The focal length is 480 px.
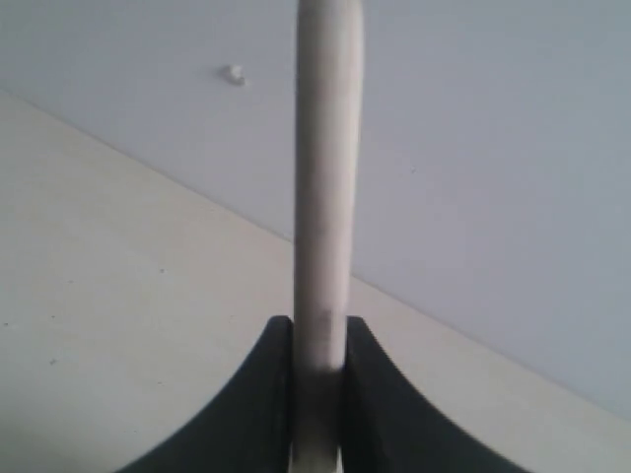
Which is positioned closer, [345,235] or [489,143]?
[345,235]

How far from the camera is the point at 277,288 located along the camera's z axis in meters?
0.425

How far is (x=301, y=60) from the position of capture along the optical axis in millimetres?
74

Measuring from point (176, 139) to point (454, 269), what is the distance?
29.1 cm

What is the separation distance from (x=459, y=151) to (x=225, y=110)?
0.688ft

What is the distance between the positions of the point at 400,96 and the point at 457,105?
0.045 metres

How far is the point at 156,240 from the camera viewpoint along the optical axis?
41.1cm

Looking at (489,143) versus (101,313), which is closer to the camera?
(101,313)

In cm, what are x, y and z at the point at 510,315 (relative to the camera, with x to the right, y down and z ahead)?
(18.3, 9.2, 45.6)

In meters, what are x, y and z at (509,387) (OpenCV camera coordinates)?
(0.176, 0.154, 0.443)

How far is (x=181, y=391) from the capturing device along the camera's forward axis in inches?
11.96

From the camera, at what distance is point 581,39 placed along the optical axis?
345 millimetres

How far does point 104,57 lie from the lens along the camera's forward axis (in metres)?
0.456

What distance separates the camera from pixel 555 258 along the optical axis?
0.418 meters

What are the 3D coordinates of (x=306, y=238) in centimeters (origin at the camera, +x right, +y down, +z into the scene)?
(-0.1, 0.4, 8.3)

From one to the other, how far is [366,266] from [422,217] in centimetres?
7.8

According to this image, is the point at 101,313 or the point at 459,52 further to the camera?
the point at 459,52

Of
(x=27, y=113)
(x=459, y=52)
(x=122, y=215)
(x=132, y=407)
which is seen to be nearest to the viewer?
(x=132, y=407)

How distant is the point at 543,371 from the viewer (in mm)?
474

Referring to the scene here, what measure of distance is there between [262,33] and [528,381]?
15.67 inches

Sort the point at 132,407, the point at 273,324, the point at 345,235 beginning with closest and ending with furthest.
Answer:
the point at 345,235 < the point at 273,324 < the point at 132,407

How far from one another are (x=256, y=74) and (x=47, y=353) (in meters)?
0.265

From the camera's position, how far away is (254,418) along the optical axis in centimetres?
7.4
